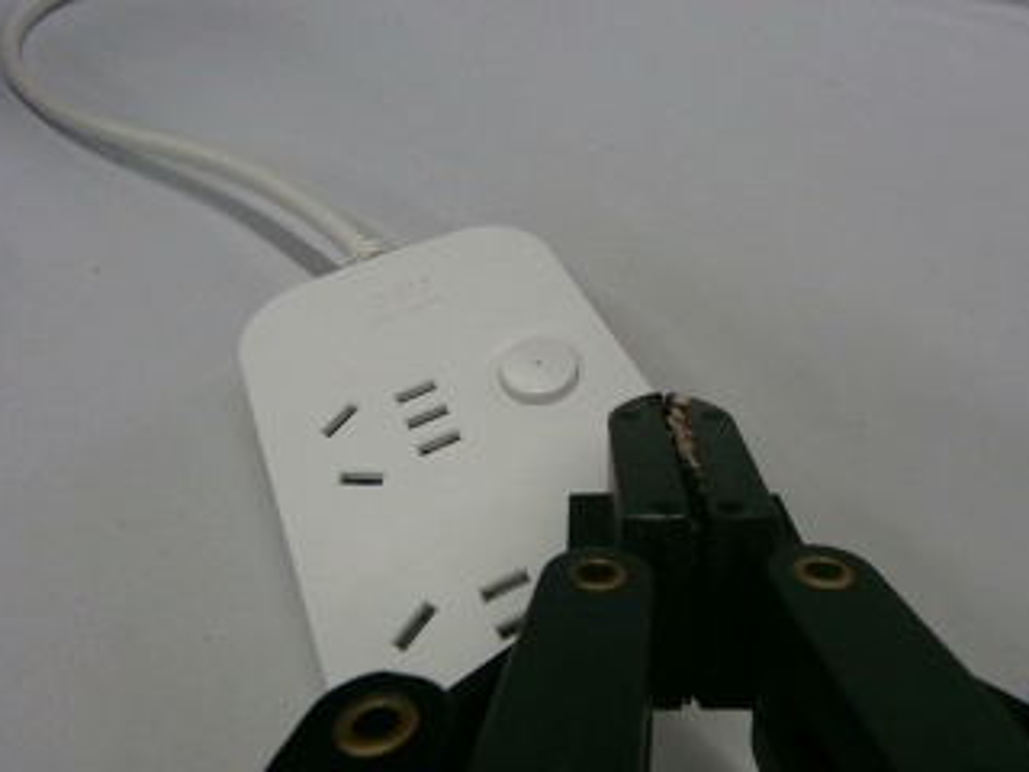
Please work out how wide the round button near (541, 361) is. Report lengths in meters. Tell me briefly.
Answer:
Maybe 0.014 m.
Find the depth of the power strip near (438, 365). Report lengths in meters. Tell me briefly.
Answer:
Approximately 0.133 m.
